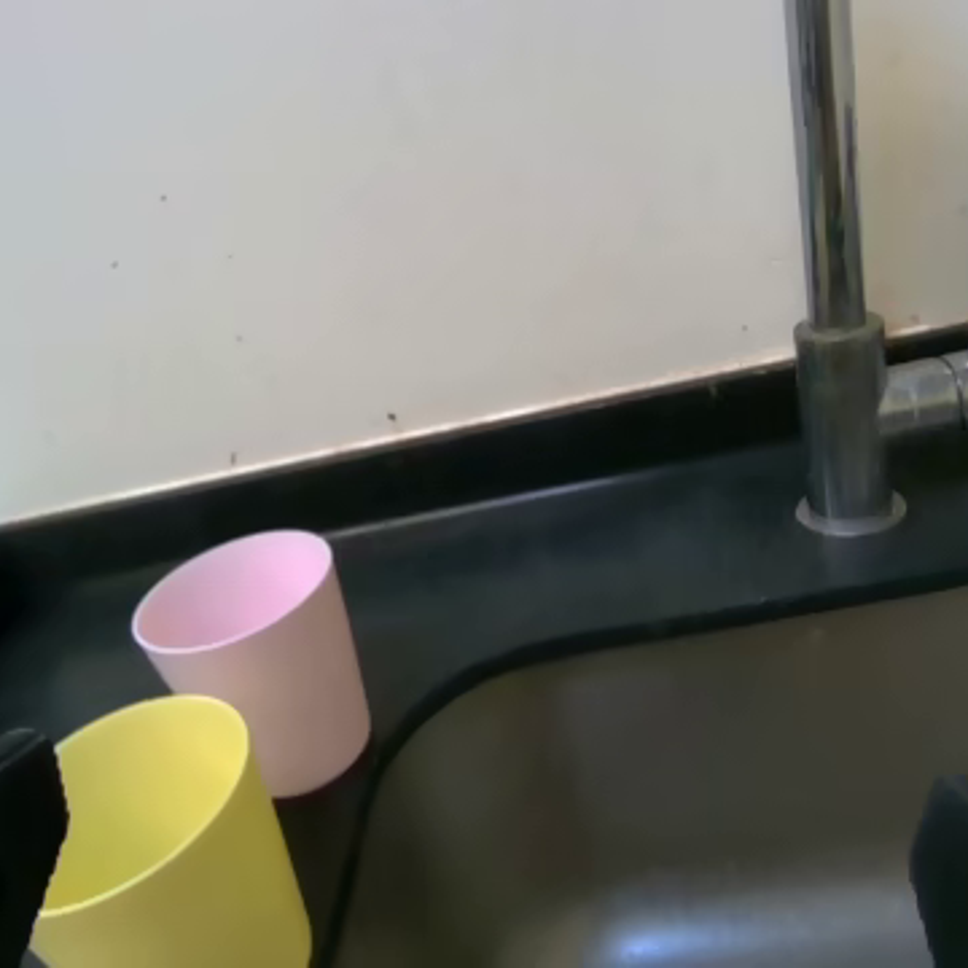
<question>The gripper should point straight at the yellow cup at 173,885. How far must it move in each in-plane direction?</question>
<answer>7.8 cm to the left and 10.7 cm down, roughly.</answer>
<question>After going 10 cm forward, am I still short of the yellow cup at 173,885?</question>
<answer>No</answer>
